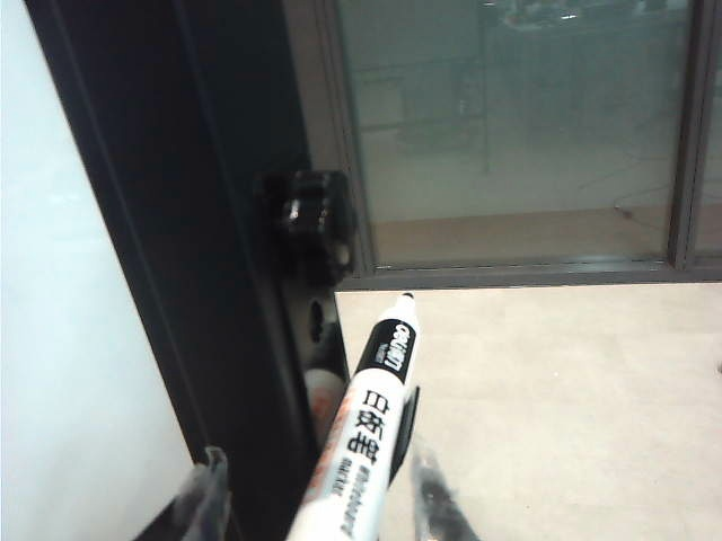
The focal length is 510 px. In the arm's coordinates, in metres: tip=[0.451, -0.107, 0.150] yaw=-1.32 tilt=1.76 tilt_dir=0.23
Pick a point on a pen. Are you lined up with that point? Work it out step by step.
Pen: at (368, 422)
Going straight down, the gripper lands at: (321, 478)
Gap right in the picture ≈ 0.009 m
Gap up in the picture ≈ 0.015 m
Picture right, in the arm's axes = (cos(yaw), sin(yaw)) = (cos(-1.32), sin(-1.32)) = (0.248, -0.969)
Picture up, in the arm's axes = (-sin(yaw), cos(yaw)) = (0.969, 0.248)
Move = gap right * picture right + gap up * picture up = 0.009 * (0.248, -0.969) + 0.015 * (0.969, 0.248) = (0.017, -0.005) m
Goal = tip + move = (0.451, -0.107) + (0.017, -0.005) = (0.468, -0.112) m
Length of the move = sqrt(0.017^2 + (-0.005)^2) = 0.018 m
Lined up (within 0.02 m)? 0.018 < 0.02, so yes
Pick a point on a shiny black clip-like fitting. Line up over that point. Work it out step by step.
Shiny black clip-like fitting: at (308, 216)
Going straight down, the gripper lands at: (321, 478)
Gap right in the picture ≈ 0.004 m
Gap up in the picture ≈ 0.010 m
Picture right, in the arm's axes = (cos(yaw), sin(yaw)) = (cos(-1.32), sin(-1.32)) = (0.248, -0.969)
Picture up, in the arm's axes = (-sin(yaw), cos(yaw)) = (0.969, 0.248)
Move = gap right * picture right + gap up * picture up = 0.004 * (0.248, -0.969) + 0.010 * (0.969, 0.248) = (0.011, -0.001) m
Goal = tip + move = (0.451, -0.107) + (0.011, -0.001) = (0.462, -0.108) m
Length of the move = sqrt(0.011^2 + (-0.001)^2) = 0.011 m
Lined up already (within 0.02 m)? 0.011 < 0.02, so yes
